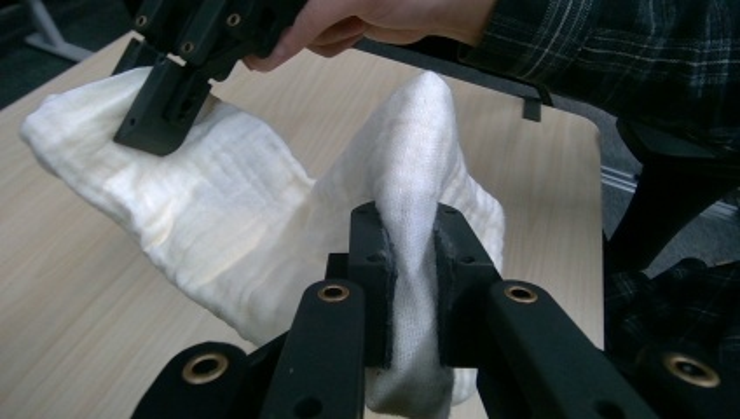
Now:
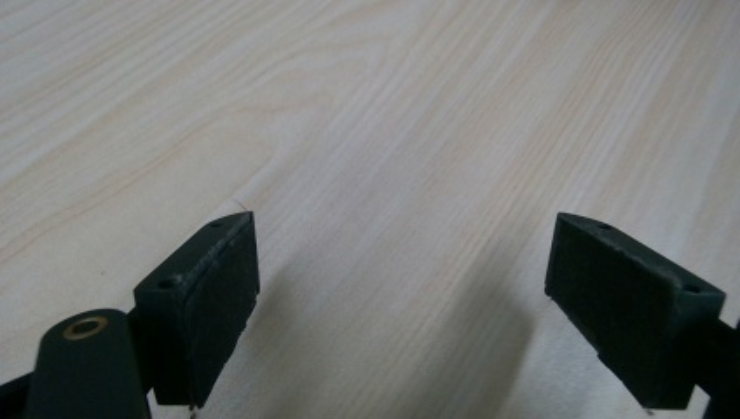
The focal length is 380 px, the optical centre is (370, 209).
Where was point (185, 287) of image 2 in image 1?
on the gripper
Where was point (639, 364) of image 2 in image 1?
on the gripper
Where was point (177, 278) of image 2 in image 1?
on the gripper
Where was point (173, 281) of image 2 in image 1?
on the gripper
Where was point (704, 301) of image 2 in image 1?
on the gripper
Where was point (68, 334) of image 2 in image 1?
on the gripper
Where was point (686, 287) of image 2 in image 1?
on the gripper
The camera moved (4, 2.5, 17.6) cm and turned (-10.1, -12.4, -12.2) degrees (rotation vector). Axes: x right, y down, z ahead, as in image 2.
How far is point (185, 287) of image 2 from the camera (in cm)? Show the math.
Same point in image 1: it moves with the camera, so can't triangulate
Depth ≈ 6.4 cm
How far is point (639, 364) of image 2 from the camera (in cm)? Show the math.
Same point in image 1: it moves with the camera, so can't triangulate
Depth ≈ 6.9 cm
